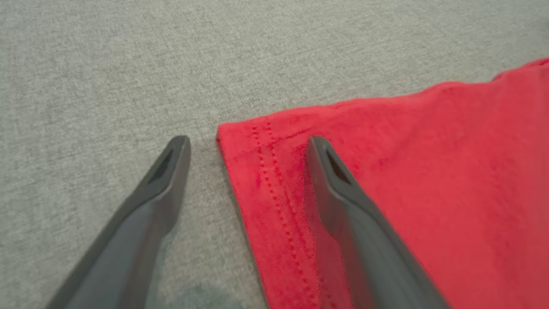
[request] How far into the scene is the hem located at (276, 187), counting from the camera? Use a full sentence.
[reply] From the viewpoint of this photo, the hem located at (276, 187) is 96 mm away.
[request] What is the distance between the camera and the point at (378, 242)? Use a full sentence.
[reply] From where the picture was taken, the point at (378, 242) is about 70 mm away.
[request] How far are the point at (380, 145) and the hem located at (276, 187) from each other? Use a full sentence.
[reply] Measured point to point, the point at (380, 145) and the hem located at (276, 187) are 44 mm apart.
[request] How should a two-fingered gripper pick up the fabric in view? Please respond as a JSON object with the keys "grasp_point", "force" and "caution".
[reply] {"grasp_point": "the stitched edge near the corner", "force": "gentle but firm", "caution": "lift slowly and avoid pinching the surface underneath"}
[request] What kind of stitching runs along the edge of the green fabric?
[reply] The fabric is red, not green; its stitching is a dashed line.
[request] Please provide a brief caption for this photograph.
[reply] Gripper fingers at the corner of a red cloth
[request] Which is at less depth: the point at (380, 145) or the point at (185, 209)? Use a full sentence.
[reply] For the point at (380, 145) versus the point at (185, 209), closer to the camera is the point at (185, 209).
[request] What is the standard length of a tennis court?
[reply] Approximately 23.77 metres (78 feet)
